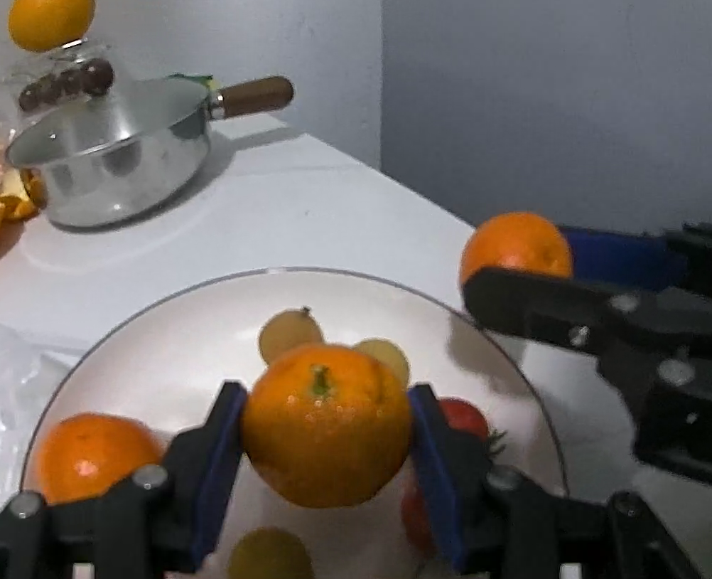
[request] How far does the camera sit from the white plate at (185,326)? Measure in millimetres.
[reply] approximately 169mm
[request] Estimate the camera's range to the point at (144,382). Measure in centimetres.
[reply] approximately 15.5cm
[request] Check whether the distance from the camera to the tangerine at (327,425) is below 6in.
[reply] yes
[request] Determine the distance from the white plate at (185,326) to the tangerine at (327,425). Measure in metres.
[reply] approximately 0.102m
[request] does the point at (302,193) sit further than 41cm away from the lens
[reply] no
